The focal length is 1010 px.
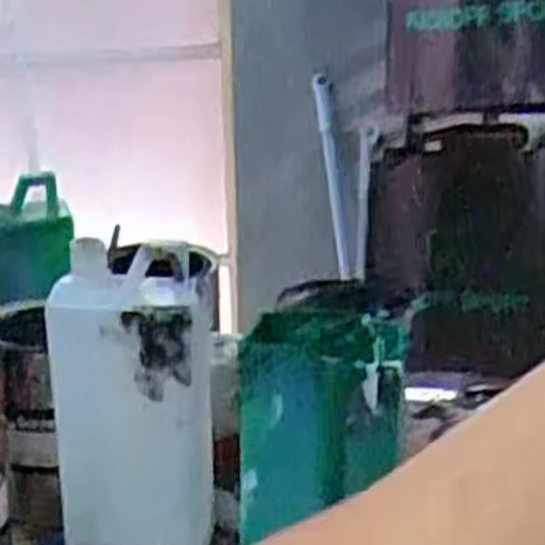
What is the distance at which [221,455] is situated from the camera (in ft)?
2.020

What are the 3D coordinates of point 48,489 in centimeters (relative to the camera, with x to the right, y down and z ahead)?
(-15.9, 15.4, 69.9)

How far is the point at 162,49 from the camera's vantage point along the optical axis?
2194 millimetres

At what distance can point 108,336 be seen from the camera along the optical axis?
61.3 centimetres

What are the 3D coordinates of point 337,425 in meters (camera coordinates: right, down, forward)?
(0.037, 0.088, 0.582)

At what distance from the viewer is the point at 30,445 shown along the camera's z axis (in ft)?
2.242

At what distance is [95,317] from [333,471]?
171 mm

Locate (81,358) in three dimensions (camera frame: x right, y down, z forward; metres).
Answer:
(-0.120, 0.054, 0.629)

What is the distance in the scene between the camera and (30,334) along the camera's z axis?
73.7cm

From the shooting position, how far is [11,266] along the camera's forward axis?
86.9cm

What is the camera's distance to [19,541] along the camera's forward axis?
713 mm

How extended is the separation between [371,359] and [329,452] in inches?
2.83

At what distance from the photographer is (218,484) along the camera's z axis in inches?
24.61

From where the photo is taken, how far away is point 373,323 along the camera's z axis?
0.612 m
